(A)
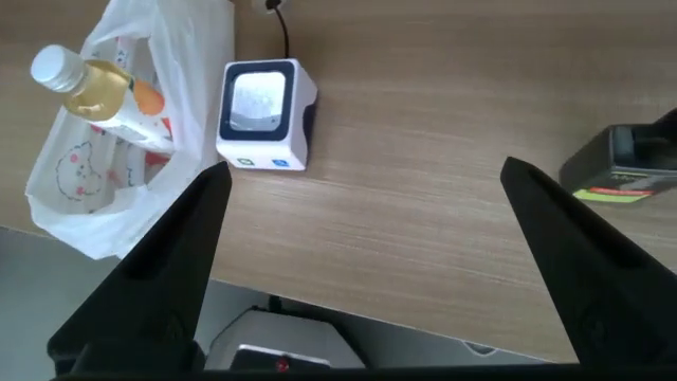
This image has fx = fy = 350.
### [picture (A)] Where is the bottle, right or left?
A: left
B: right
A

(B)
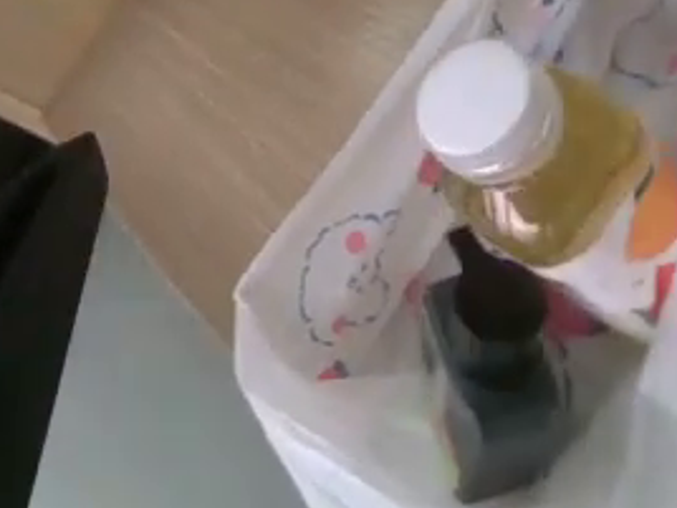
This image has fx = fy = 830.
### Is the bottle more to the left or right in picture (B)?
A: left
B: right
B

